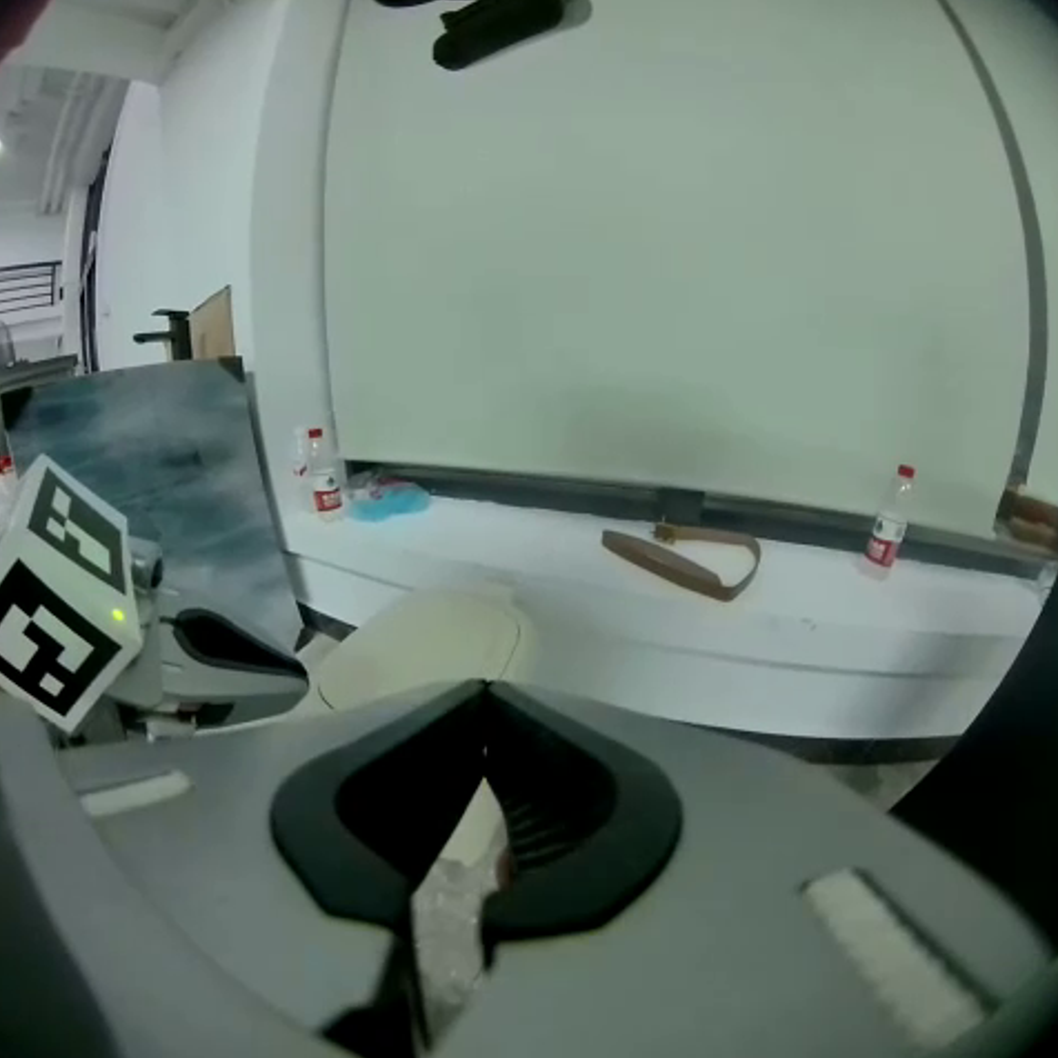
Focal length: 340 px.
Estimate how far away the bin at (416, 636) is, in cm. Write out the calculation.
Actual span ≈ 25.9 cm
Opposite edges: (321, 660), (530, 625)
Span in the image = √((530 - 321)² + (660 - 625)²) = 212 px
Distance from the camera = focal length × actual span / span in the image = 340 × 25.9 / 212 = 41.5 cm
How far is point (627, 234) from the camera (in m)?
0.469
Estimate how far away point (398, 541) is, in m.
0.695
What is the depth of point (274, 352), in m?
0.688
